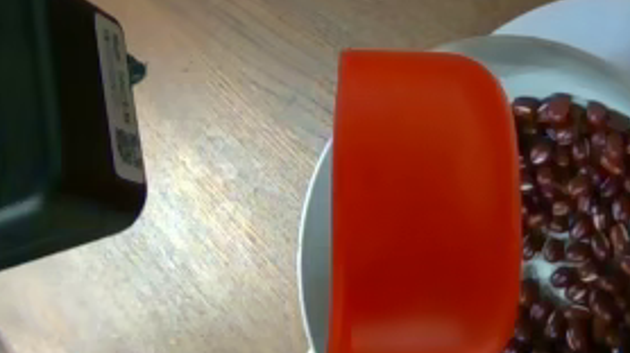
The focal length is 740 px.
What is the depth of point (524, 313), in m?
0.211
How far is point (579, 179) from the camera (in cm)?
20.2
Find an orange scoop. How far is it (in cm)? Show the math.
Pixel: (424, 141)
Endpoints: (332, 231), (520, 235)
Size in the image = sqrt((520 - 332)^2 + (235 - 231)^2) = 188 px
Actual size: about 2.5 cm
Depth = focal length * actual size / size in the image = 740 * 2.5 / 188 = 9.8 cm
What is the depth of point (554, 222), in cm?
20.6
